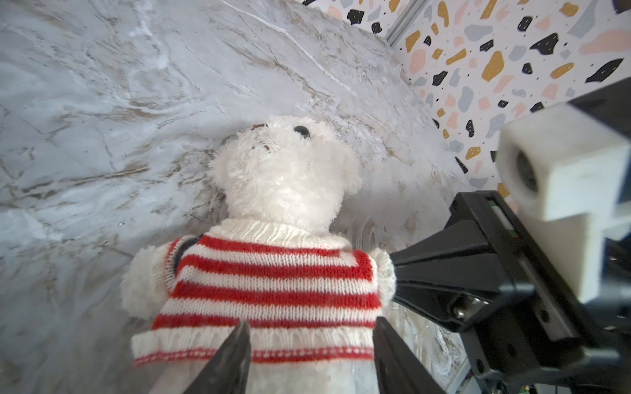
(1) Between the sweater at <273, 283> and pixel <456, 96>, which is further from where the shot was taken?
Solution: pixel <456, 96>
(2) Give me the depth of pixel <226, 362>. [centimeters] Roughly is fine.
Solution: 7
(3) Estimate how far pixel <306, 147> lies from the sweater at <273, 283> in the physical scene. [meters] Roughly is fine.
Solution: 0.10
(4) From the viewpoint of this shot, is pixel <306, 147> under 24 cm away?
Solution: yes
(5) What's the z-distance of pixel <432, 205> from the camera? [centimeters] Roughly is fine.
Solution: 44
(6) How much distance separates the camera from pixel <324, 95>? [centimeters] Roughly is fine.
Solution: 40
